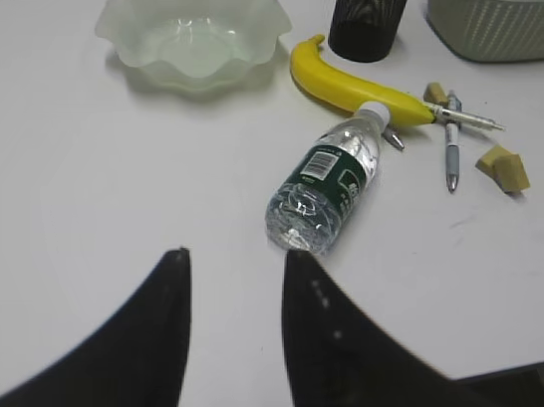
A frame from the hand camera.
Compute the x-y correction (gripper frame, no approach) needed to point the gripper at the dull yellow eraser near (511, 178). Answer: Right: 0.252 m / down: 0.105 m
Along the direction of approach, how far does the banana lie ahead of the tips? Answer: 0.407 m
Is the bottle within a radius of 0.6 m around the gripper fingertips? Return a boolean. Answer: True
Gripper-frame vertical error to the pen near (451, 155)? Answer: Down: 0.096 m
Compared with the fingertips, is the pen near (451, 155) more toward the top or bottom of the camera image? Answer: Top
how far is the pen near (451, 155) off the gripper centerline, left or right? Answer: Right: 0.211 m
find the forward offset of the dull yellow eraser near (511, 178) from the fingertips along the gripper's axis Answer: 0.308 m
